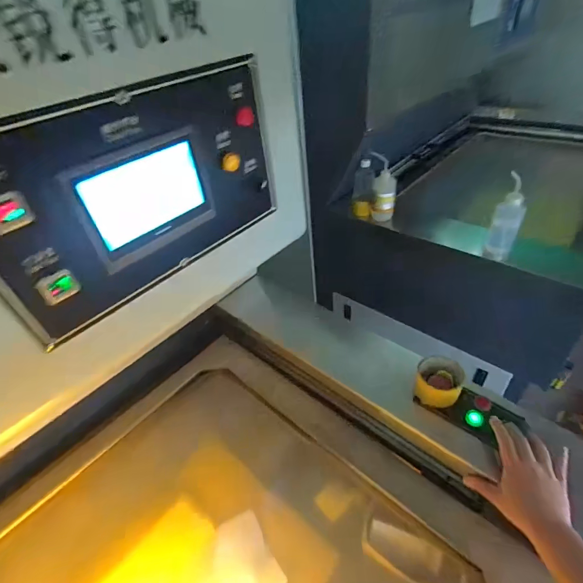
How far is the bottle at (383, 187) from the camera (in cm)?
115.7
